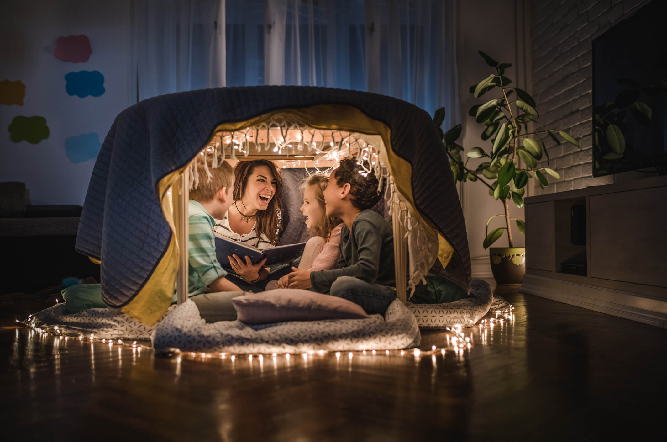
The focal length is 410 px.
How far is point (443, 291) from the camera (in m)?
1.74
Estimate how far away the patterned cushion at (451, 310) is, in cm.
160.2
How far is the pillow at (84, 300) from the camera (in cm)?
164.3
